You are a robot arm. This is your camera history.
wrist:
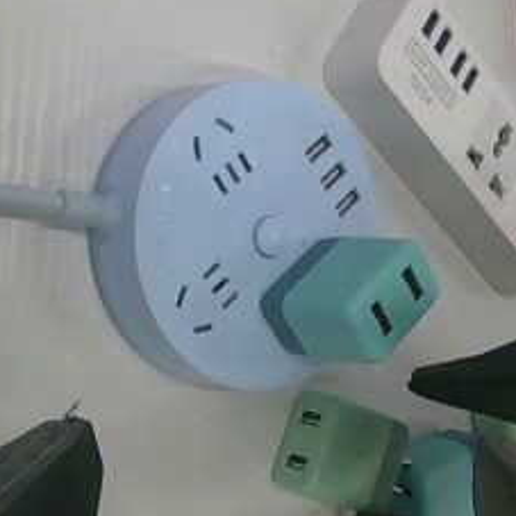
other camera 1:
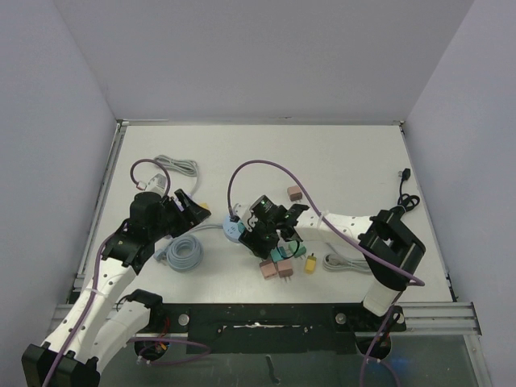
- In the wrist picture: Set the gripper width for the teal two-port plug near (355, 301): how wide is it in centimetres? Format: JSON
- {"estimate_cm": 5.3}
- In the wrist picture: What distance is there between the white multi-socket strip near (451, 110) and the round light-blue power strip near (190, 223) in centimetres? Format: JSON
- {"estimate_cm": 13.3}
